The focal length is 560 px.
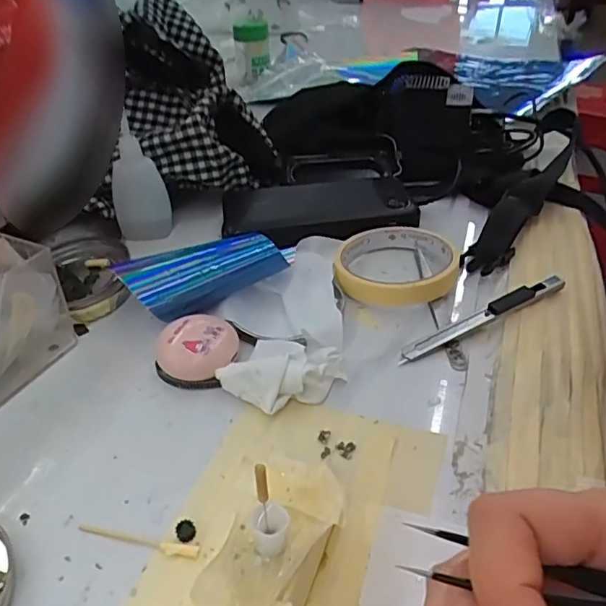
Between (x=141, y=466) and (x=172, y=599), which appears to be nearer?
(x=172, y=599)

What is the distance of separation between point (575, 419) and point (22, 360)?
0.324 meters

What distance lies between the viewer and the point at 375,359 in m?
0.347

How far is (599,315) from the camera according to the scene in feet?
1.258

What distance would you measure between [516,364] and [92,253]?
0.307m

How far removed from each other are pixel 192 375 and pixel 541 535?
0.216m

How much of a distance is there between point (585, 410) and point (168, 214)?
1.109ft

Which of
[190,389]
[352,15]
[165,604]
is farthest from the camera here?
[352,15]

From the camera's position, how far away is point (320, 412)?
0.313 meters

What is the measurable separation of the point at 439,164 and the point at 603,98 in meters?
1.241

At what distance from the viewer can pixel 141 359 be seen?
356mm

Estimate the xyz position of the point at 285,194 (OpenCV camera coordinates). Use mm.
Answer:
(-15, -91, 473)

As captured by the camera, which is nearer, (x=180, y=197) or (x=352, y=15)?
(x=180, y=197)

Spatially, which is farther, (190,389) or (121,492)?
(190,389)

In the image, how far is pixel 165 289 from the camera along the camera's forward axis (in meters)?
0.354

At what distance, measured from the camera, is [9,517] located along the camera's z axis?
266 millimetres

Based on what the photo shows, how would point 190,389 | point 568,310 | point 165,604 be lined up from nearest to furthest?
point 165,604, point 190,389, point 568,310

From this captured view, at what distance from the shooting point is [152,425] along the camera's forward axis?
0.312 meters

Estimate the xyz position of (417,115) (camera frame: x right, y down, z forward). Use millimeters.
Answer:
(111, -182, 545)

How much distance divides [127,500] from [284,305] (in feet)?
0.539

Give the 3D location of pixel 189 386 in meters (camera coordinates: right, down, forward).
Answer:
(-0.067, 0.049, 0.330)

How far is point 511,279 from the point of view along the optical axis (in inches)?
16.47

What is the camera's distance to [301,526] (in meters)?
0.225
